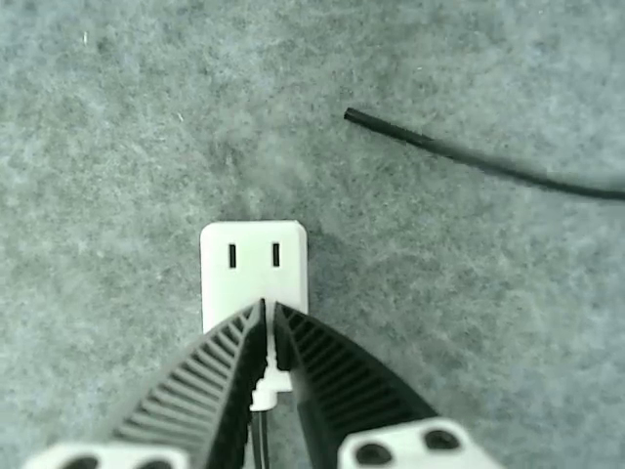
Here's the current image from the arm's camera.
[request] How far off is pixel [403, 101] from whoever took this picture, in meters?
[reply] Approx. 0.144 meters
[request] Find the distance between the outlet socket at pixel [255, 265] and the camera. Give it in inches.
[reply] Approx. 5.2 inches
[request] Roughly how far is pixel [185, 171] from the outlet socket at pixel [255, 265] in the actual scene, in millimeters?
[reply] Approx. 38 millimeters
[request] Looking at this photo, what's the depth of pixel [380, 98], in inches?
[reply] Approx. 5.6 inches
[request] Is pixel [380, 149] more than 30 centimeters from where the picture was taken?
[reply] No
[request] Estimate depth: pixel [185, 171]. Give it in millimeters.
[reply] Approx. 140 millimeters
